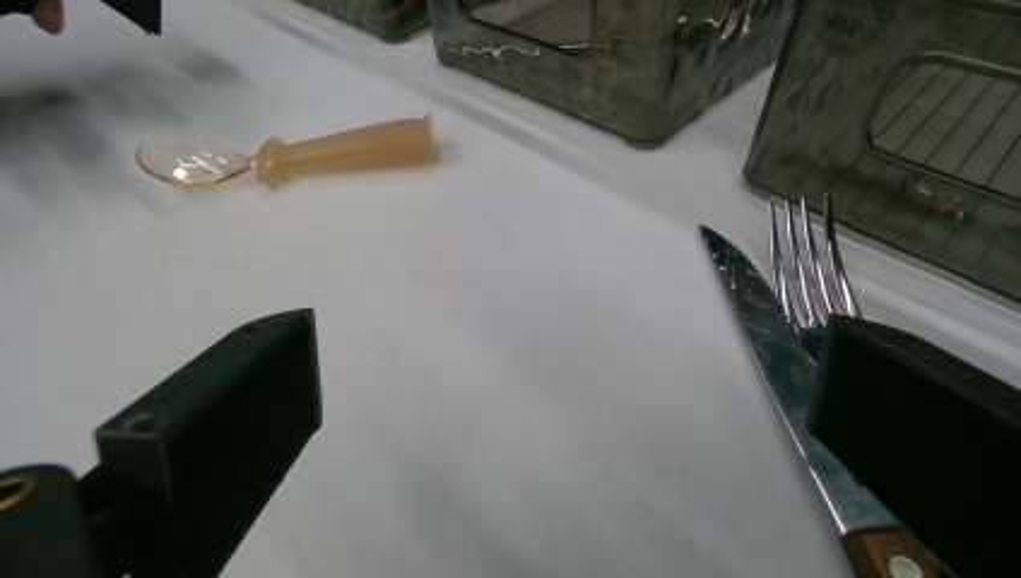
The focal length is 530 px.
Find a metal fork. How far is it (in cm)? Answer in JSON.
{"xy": [810, 282], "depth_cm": 17.0}
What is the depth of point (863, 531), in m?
0.116
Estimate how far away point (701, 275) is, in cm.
17.6
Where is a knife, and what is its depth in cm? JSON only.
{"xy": [884, 550], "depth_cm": 11.1}
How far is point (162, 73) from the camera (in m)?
0.322
